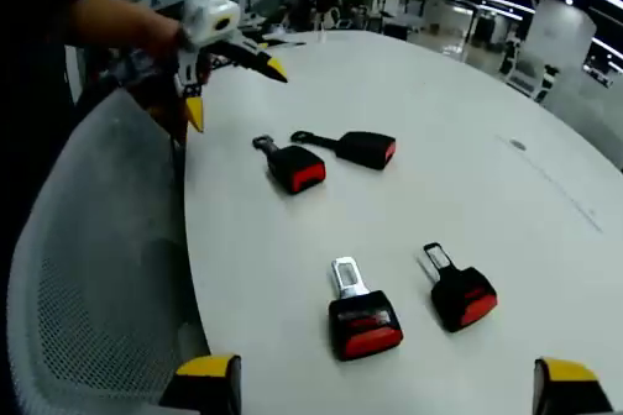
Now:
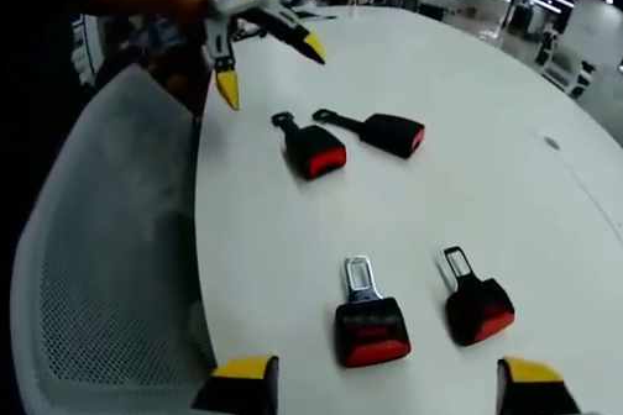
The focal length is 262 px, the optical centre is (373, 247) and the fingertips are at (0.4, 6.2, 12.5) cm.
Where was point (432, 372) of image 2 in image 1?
[424, 359]
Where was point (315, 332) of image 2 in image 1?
[309, 330]
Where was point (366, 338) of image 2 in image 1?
[360, 330]
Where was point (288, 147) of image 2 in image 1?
[270, 167]
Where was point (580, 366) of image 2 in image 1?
[572, 346]
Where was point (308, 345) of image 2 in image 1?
[303, 342]
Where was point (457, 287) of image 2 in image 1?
[440, 278]
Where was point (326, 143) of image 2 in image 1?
[307, 161]
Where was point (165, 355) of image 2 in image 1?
[161, 363]
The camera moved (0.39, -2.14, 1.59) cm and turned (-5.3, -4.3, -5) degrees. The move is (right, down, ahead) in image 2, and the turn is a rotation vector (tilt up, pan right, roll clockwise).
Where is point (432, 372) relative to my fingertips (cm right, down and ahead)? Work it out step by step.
Same point in image 1: (424, 359)
Lens distortion: too large to triangulate
Depth by eye ≈ 18.5 cm
Right of the camera ≈ 4.6 cm
Down from the camera ≈ 9.8 cm
Offset = (right, down, depth) - fingertips = (4.6, 9.8, 18.5) - (0.4, 6.2, 12.5) = (4.2, 3.6, 6.0) cm
Is that point where the fingertips would close? no
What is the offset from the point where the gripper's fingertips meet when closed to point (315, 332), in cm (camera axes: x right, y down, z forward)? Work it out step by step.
Same point in image 1: (309, 330)
Lens distortion: small
With the camera's turn undone = (309, 330) rotated by (5.3, 4.3, 5) degrees = (325, 298)
Shift in y = 298 - 332 = -34 px
Pixels from centre = 298 - 247 = 51 px
Depth = (focal length × move down - pixels from centre × move ahead) / shift = (262 × (-2.14) - 51 × 1.59) / (-34) = (-560.68 - 81.09) / (-34) = -641.77 / (-34) = 18.9 cm
Right of the camera ≈ -4.4 cm
Down from the camera ≈ 6.6 cm
Offset = (right, down, depth) - fingertips = (-4.4, 6.6, 18.9) - (0.4, 6.2, 12.5) = (-4.8, 0.4, 6.4) cm
Is that point where the fingertips would close? no
